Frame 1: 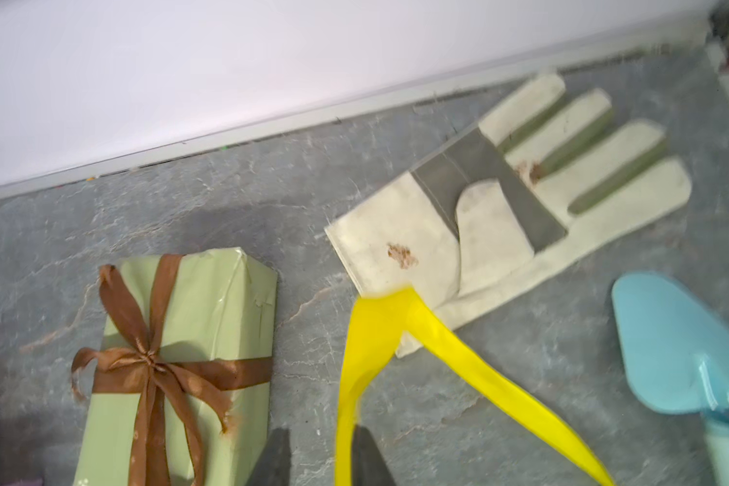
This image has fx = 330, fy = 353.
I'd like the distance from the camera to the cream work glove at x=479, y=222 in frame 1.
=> The camera is 27.3 cm from the cream work glove at x=479, y=222 in frame 1.
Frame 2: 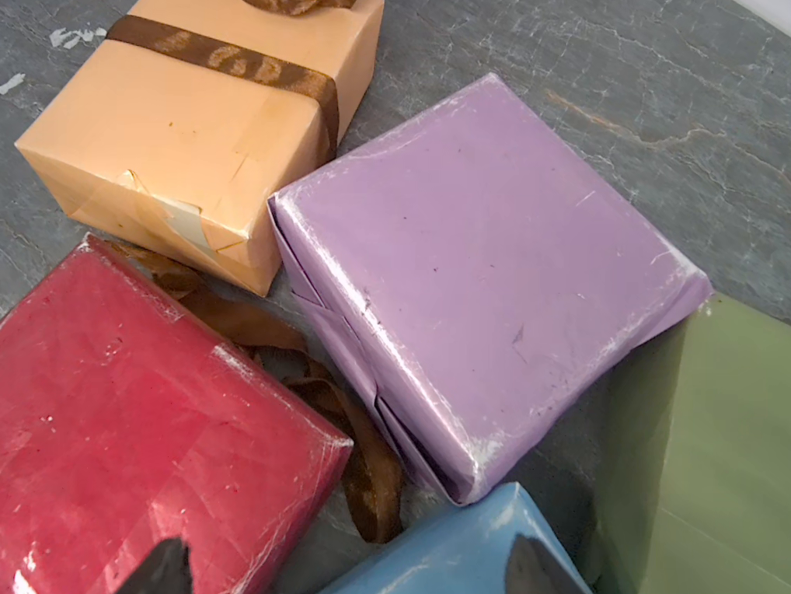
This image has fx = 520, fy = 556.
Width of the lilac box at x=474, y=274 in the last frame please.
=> 14.2 cm
